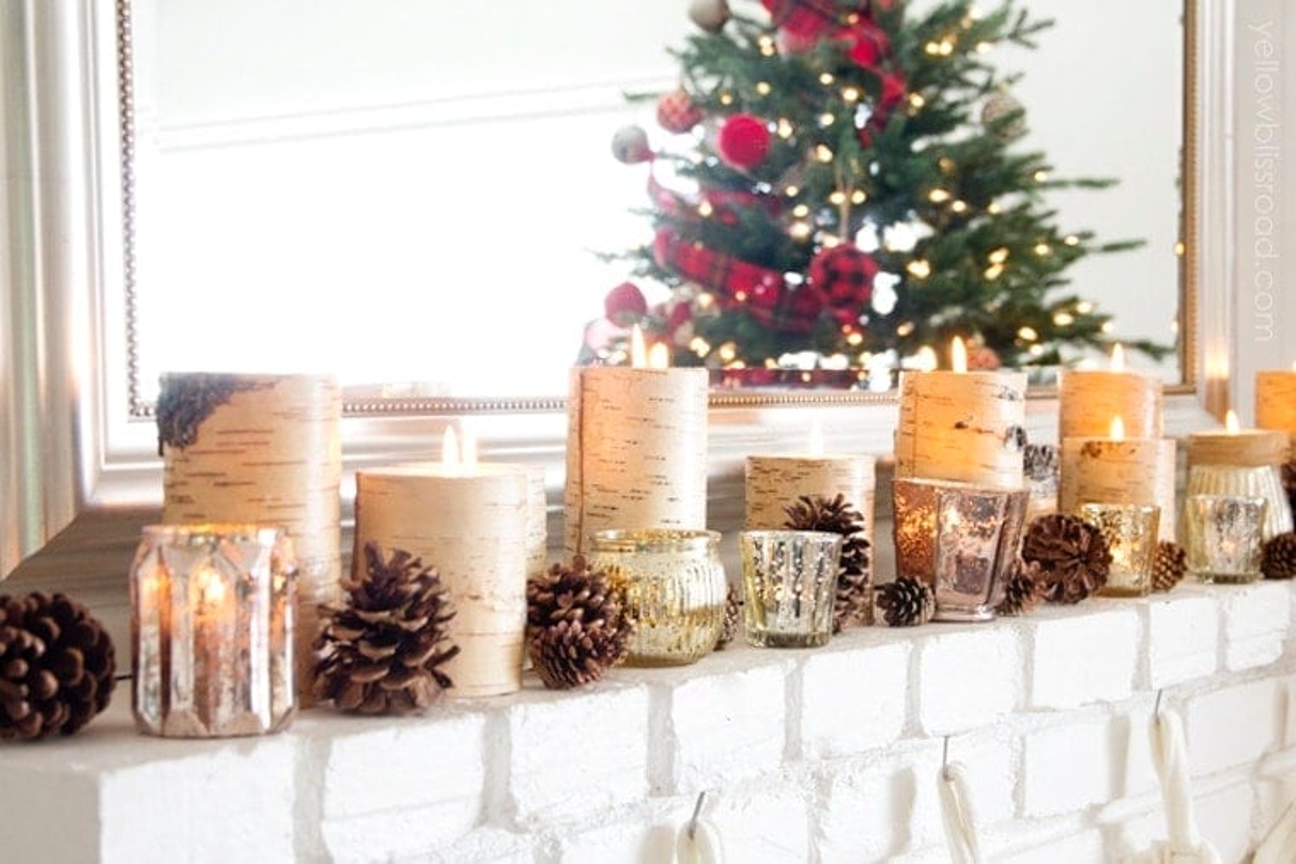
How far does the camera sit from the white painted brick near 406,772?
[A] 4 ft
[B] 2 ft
A
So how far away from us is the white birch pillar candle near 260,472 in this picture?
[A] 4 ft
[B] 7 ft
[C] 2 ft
A
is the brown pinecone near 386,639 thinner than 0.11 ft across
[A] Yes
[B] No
B
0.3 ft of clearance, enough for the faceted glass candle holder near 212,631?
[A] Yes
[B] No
A
